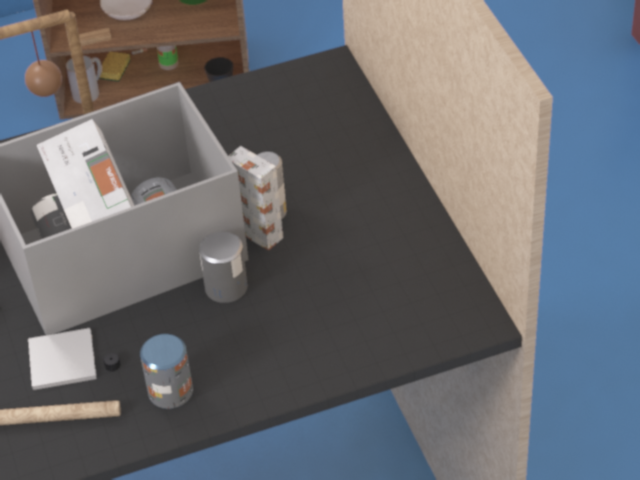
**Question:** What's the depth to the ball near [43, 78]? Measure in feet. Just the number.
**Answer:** 9.5

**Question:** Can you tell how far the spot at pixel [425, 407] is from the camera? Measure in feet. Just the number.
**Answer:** 11.6

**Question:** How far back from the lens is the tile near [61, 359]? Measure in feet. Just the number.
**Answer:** 9.0

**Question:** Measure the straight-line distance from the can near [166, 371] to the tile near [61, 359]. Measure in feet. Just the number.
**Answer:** 0.8

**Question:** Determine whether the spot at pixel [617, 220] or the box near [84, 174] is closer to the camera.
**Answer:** box near [84, 174]

